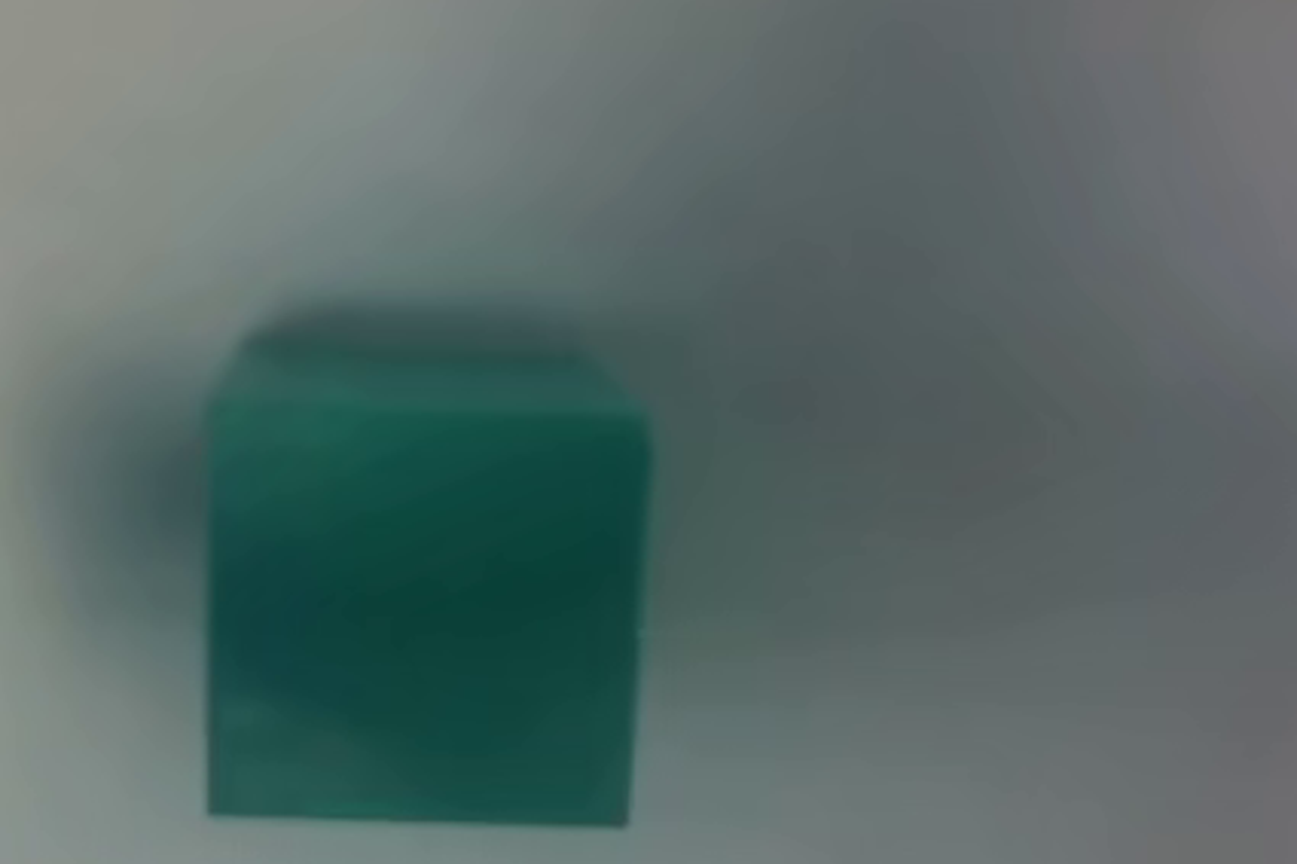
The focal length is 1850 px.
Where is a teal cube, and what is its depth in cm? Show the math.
Location: (425, 593)
Edges: (205, 559), (647, 571)
Size in pixels = √((647 - 205)² + (571 - 559)²) = 442 px
True size ≈ 4.2 cm
Depth = focal length · true size / size in pixels = 1850 · 4.2 / 442 = 17.6 cm
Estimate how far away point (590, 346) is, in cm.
21.0
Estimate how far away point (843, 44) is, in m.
0.200
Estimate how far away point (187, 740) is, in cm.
22.0
